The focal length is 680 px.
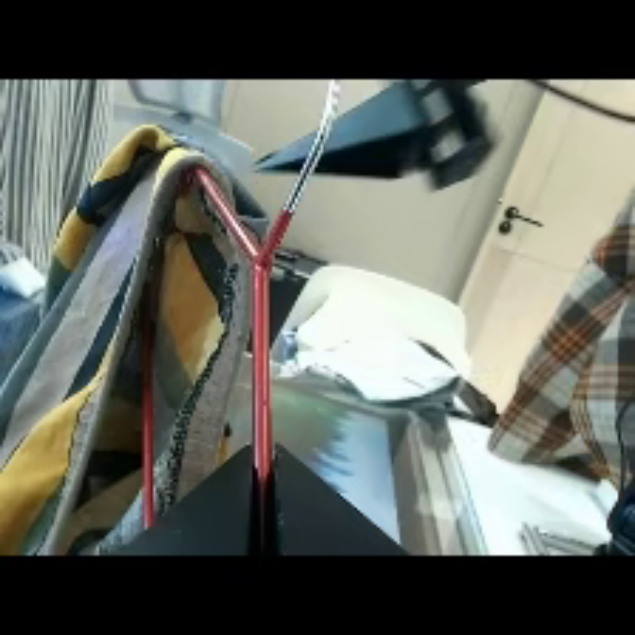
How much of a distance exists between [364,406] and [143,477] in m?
1.040

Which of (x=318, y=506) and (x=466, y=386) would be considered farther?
(x=466, y=386)

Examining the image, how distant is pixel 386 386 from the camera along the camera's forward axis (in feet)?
3.914

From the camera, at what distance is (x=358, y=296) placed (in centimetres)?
153.5

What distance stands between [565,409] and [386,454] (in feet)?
0.973

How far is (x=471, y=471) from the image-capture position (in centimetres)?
103.1

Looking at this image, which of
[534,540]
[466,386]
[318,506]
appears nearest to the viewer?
[318,506]

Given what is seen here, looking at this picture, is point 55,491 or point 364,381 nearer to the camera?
point 55,491

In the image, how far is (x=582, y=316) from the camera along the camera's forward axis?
1055 mm

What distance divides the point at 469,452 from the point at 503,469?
0.058 meters

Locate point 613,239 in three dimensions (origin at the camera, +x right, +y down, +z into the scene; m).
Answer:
(0.514, -0.146, 1.089)

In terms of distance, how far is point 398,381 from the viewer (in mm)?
1214

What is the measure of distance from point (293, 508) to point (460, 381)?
1.238m

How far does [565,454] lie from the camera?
1.118 m

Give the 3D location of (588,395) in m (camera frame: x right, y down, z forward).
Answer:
(0.411, 0.090, 0.946)

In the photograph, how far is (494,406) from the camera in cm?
135.7

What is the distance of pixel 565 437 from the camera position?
1092mm

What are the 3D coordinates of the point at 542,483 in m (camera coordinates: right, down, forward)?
(0.394, 0.241, 1.070)

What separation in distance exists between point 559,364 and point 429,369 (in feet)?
0.892

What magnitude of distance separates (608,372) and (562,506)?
225 mm

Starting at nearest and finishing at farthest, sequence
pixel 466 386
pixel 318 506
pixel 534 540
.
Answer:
pixel 318 506
pixel 534 540
pixel 466 386

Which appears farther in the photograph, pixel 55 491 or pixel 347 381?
pixel 347 381

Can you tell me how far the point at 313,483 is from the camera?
0.404 ft
